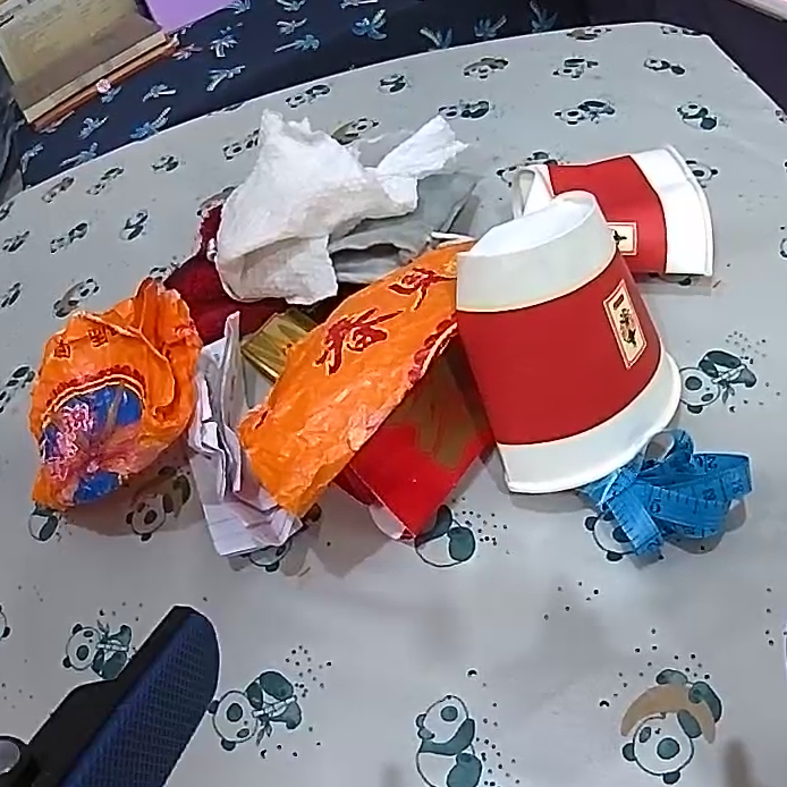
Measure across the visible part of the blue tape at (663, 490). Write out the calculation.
Actual span ≈ 3.6 cm
Edges: (651, 457), (705, 541)
Apparent span = √((705 − 651)² + (541 − 457)²) = 100 px
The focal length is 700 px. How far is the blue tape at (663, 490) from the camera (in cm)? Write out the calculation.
Distance from the camera = focal length × actual span ÷ apparent span = 700 × 3.6 ÷ 100 = 25.2 cm
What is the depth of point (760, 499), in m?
0.246
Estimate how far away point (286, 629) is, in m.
0.241
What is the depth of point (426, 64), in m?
0.506
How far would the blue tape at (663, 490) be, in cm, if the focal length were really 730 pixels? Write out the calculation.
Distance from the camera = focal length × actual span ÷ apparent span = 730 × 3.6 ÷ 100 = 26.3 cm
